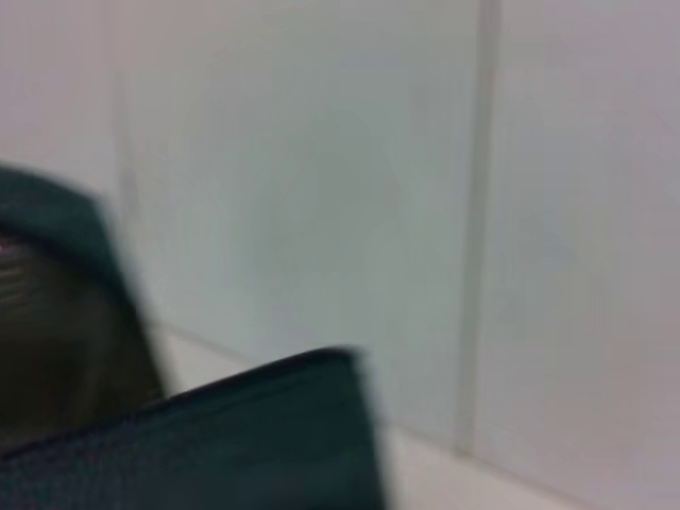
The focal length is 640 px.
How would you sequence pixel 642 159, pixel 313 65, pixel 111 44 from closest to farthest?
pixel 642 159, pixel 313 65, pixel 111 44

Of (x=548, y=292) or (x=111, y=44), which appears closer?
(x=548, y=292)

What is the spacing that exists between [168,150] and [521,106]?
31.3 cm

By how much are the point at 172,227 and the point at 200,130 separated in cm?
10.0

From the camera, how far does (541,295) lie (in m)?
0.339

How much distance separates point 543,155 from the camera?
0.319 m

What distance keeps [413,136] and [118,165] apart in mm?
330

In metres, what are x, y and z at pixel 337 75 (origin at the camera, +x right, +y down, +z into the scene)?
(-0.006, -0.110, 0.392)

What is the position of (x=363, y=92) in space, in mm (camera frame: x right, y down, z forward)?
(10, -97, 382)

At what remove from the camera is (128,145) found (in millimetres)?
567

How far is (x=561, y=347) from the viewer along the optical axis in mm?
340

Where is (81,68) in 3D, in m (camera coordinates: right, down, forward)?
(-0.241, -0.171, 0.590)

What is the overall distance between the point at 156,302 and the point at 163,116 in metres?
0.176

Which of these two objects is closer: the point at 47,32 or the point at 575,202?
the point at 575,202

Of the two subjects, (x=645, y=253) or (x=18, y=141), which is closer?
(x=645, y=253)

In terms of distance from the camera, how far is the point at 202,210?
51.7 cm

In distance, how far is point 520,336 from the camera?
354mm

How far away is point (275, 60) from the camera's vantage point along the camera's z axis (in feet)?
1.388

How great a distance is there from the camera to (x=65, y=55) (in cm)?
60.4

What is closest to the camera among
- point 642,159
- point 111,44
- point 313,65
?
point 642,159

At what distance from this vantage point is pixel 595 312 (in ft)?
1.058

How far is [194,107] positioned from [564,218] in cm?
29.7

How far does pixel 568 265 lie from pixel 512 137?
0.230 feet
